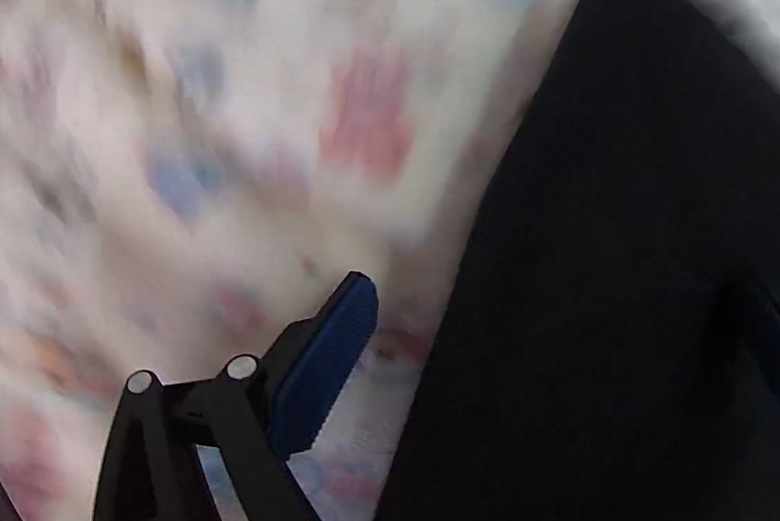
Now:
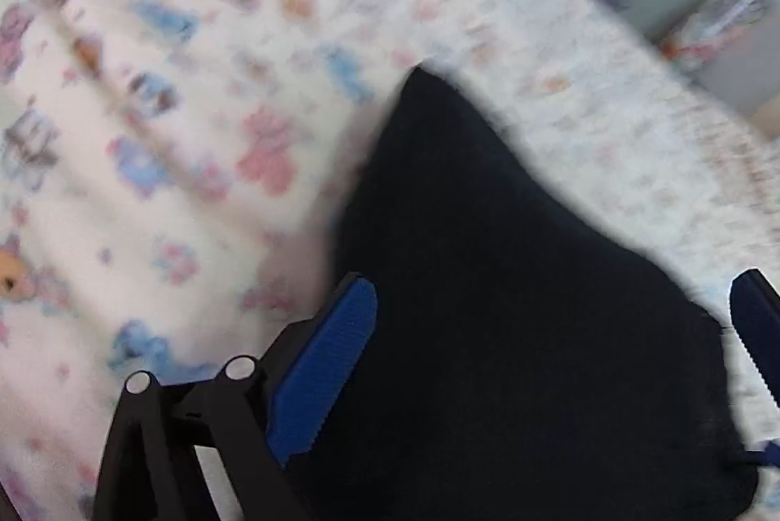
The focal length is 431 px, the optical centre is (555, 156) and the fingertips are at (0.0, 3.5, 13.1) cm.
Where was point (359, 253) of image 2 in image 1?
[511, 242]
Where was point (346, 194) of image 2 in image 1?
[501, 153]
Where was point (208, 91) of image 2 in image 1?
[289, 45]
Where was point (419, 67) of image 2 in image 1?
out of view
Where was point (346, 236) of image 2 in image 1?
[491, 218]
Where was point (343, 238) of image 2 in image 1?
[486, 220]
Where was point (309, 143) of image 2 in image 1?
[446, 84]
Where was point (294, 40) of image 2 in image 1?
out of view
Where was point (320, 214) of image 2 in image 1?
[464, 192]
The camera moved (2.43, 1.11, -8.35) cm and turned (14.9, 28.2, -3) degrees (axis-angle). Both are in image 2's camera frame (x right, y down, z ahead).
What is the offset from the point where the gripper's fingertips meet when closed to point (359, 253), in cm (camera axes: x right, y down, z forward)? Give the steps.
Match in image 1: (511, 242)
Lens distortion: large, but it has little effect on this depth
With the camera's turn undone = (511, 242) rotated by (-14.9, -28.2, 3) degrees = (233, 395)
Parallax in y = 395 − 253 = 142 px
Pixels from centre = 395 − 156 = 239 px
Depth = (focal length × move down − pixels from centre × move ahead) ÷ parallax = (431 × 1.11 − 239 × (-8.35)) ÷ 142 = (478.41 − (-1995.65)) ÷ 142 = 2474.06 ÷ 142 = 17.4 cm
Right of the camera ≈ -8.7 cm
Down from the camera ≈ 4.3 cm
From the fingertips = (right, down, depth) − fingertips = (-8.7, 4.3, 17.4) − (0.0, 3.5, 13.1) = (-8.7, 0.8, 4.3) cm
Between the fingers? no
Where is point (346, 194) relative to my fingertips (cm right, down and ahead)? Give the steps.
Match in image 1: (501, 153)
Lens distortion: too large to triangulate
Estimated depth ≈ 20.1 cm
Right of the camera ≈ -10.7 cm
Down from the camera ≈ 1.9 cm
From the fingertips = (right, down, depth) − fingertips = (-10.7, 1.9, 20.1) − (0.0, 3.5, 13.1) = (-10.7, -1.6, 7.0) cm
Between the fingers? no
